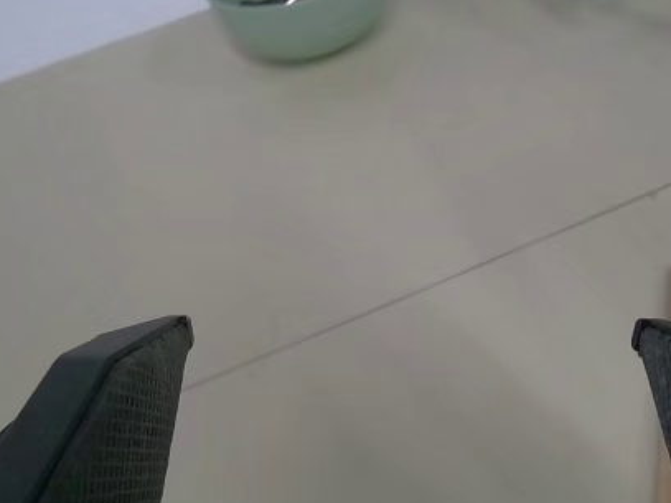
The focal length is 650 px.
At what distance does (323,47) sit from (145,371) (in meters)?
0.410

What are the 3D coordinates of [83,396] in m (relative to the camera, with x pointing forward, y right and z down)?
(0.069, -0.027, 0.016)

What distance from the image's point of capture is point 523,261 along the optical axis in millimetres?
302

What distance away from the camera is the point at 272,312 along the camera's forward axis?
1.026 feet

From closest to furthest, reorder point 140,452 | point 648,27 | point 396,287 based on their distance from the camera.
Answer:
point 140,452 < point 396,287 < point 648,27

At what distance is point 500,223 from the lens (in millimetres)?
324

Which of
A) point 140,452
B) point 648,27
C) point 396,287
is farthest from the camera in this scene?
point 648,27

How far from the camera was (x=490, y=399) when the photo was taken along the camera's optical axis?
249 millimetres

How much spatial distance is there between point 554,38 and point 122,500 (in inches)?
17.17

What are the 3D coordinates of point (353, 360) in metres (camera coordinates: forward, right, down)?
(0.280, 0.008, 0.047)

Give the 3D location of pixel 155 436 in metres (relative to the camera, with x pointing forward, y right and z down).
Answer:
(0.085, -0.024, 0.024)

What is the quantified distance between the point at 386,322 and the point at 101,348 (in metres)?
0.220

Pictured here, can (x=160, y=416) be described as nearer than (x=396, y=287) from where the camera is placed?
Yes

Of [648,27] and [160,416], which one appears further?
[648,27]

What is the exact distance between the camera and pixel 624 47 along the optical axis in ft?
1.349

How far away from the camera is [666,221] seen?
29.9cm

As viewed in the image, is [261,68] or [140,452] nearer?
[140,452]

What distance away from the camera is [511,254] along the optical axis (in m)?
0.307

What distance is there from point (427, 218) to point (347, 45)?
210mm

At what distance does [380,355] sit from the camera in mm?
279

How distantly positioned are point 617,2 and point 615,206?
0.208 metres

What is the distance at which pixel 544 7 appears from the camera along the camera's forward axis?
0.464 m

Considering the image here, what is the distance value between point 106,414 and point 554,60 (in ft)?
1.345
